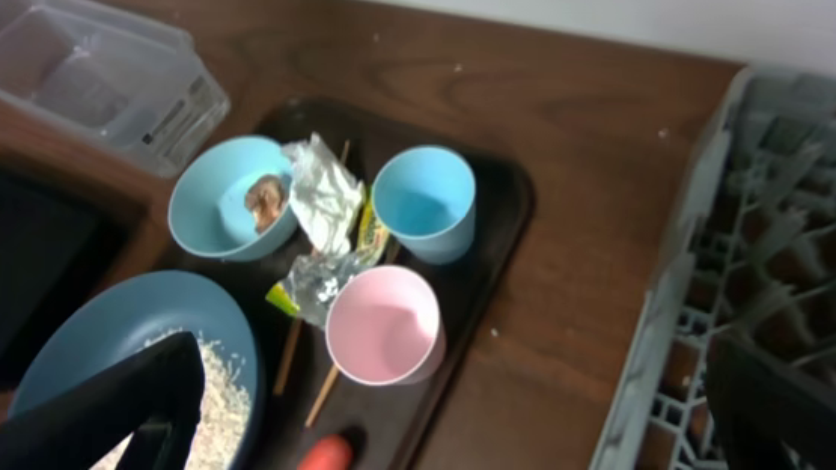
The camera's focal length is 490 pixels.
> Identify whether the end effector should move up or down in the wrist image to point at the brown tray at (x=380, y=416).
a) down
b) up
a
> Check: the brown tray lies to the left of the end effector?
a) No
b) Yes
b
